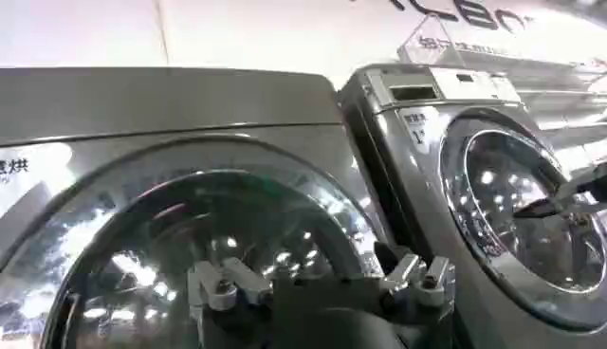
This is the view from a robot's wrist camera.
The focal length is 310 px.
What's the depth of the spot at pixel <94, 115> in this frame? about 46.8 cm
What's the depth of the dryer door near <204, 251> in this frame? about 48.4 cm
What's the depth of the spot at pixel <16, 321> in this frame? about 33.5 cm
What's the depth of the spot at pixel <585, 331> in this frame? about 67.1 cm
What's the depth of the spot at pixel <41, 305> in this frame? about 34.7 cm
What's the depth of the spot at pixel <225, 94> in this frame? about 59.1 cm
